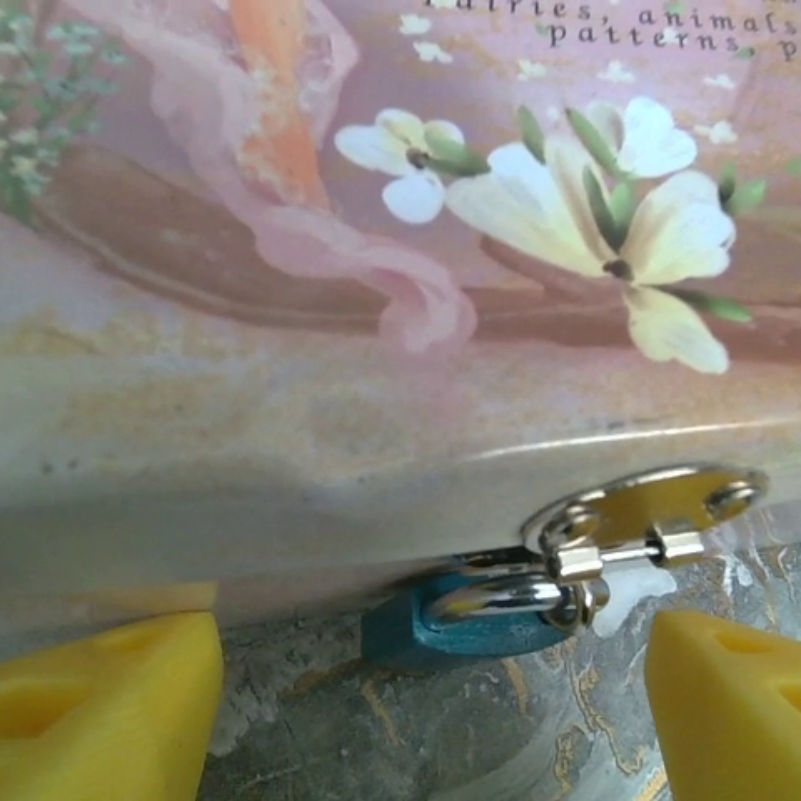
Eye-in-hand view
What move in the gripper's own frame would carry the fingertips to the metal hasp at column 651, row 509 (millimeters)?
The metal hasp at column 651, row 509 is 21 millimeters to the right, 35 millimeters up and 16 millimeters back.
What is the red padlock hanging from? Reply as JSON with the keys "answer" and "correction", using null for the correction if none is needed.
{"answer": "the metal clasp on the front of the box", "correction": "the padlock is teal blue, not red"}
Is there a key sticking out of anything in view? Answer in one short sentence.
No, there is no key in view.
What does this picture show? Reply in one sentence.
A close-up of a box with a painted floral design and a padlock hanging from its metal clasp, with two gripper fingers at the bottom edge.
